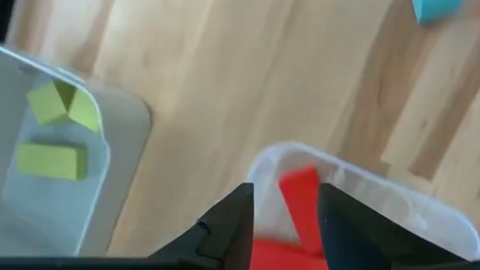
With respect to the yellow-green block at (46, 161), is the long red rectangular block at (282, 262) on the right or the left as seen in the photo? right
Would the robot find the yellow-green block at (46, 161) too wide for its fingers, which open to 75 mm? Reply YES or NO. NO
For the long red rectangular block at (282, 262) to reach the yellow-green block at (46, 161), which vertical direction in the image does it need to move? up
